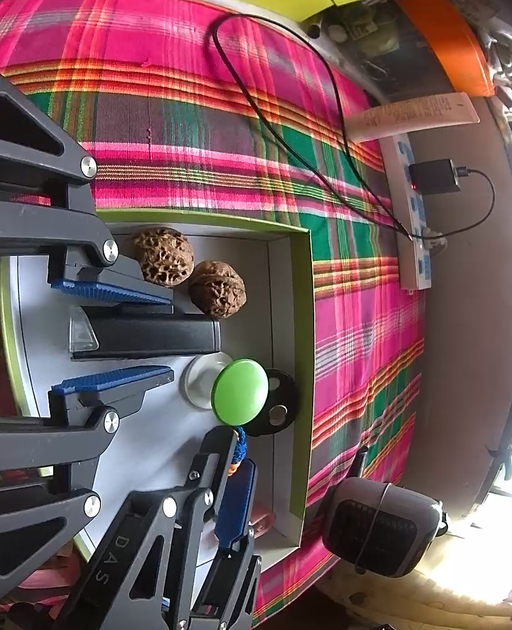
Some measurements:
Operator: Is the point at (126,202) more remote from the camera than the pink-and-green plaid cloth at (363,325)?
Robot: No.
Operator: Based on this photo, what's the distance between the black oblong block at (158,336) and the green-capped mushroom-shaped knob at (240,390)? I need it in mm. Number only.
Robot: 47
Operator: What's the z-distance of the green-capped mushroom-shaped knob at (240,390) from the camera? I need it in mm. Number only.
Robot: 128
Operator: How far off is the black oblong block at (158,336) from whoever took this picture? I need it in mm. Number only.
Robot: 105
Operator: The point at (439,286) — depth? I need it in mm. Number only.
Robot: 423
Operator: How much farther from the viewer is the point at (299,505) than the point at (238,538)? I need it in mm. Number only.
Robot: 55
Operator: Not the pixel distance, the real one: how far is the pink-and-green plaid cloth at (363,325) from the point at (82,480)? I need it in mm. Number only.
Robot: 255
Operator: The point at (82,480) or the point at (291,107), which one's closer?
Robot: point at (82,480)
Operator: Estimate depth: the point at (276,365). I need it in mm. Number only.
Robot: 177
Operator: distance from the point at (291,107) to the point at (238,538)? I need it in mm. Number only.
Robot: 306
